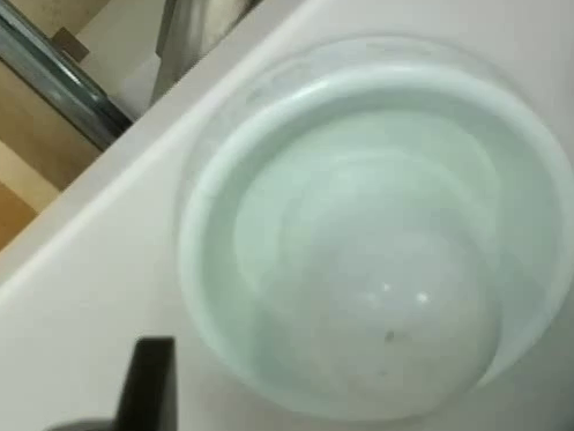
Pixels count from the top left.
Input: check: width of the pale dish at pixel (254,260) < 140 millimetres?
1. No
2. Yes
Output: 2. Yes
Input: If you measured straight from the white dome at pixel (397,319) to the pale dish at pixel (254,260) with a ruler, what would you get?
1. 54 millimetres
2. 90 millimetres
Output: 1. 54 millimetres
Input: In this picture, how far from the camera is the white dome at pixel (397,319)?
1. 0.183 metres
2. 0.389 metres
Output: 1. 0.183 metres
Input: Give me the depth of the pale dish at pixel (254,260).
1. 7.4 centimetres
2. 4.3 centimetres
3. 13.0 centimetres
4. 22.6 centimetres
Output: 4. 22.6 centimetres
